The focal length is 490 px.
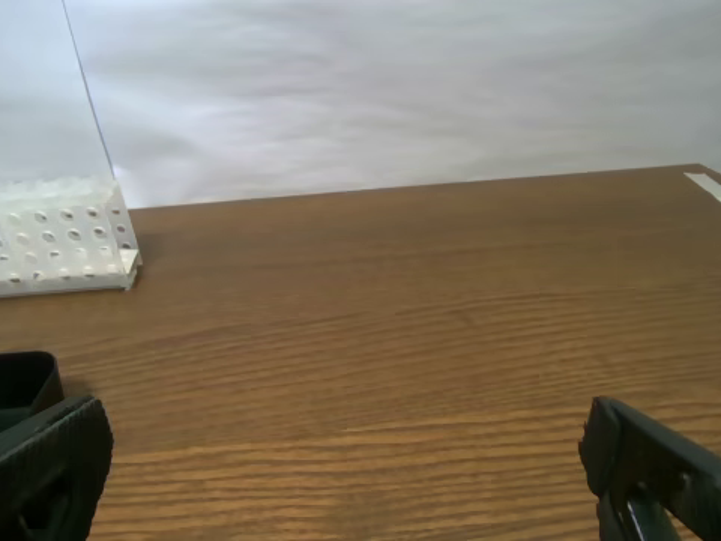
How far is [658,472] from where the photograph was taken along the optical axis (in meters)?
0.077

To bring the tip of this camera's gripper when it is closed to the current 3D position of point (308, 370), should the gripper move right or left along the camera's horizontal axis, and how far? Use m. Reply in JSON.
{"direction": "left", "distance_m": 0.035}

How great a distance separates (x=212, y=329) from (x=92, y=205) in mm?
150

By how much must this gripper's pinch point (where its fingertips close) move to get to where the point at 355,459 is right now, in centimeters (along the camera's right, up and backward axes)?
(0.0, -8.1, -19.4)

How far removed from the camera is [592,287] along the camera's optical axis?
441mm

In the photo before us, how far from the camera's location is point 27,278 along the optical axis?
438 millimetres

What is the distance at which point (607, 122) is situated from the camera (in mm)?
638

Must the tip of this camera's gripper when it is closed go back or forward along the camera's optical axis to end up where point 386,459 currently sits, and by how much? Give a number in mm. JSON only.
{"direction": "forward", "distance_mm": 194}

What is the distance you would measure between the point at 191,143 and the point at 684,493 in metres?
0.590

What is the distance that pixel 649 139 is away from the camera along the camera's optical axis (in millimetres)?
658

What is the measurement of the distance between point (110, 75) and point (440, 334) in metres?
0.447

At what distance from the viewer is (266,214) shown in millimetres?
585

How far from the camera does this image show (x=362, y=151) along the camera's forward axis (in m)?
0.612

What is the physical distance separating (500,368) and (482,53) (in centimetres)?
38.8

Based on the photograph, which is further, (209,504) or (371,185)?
(371,185)

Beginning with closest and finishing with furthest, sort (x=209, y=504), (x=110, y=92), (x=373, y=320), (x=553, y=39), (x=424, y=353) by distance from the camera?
(x=209, y=504)
(x=424, y=353)
(x=373, y=320)
(x=110, y=92)
(x=553, y=39)

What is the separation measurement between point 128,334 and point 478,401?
28.0 centimetres

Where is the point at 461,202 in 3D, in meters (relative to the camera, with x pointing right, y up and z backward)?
(0.122, 0.083, -0.601)

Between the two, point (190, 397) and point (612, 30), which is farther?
point (612, 30)

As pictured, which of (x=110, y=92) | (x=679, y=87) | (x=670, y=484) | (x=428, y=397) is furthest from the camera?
(x=679, y=87)

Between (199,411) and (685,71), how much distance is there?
26.60 inches

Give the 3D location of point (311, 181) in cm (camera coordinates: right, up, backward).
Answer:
(-6.2, 11.3, -62.3)

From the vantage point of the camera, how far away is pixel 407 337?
389 mm

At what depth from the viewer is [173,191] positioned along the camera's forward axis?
603 millimetres

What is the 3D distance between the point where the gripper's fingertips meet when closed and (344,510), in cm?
19.3

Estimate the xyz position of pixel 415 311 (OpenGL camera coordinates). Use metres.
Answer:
(0.046, -0.035, -0.416)

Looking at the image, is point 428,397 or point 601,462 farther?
point 428,397
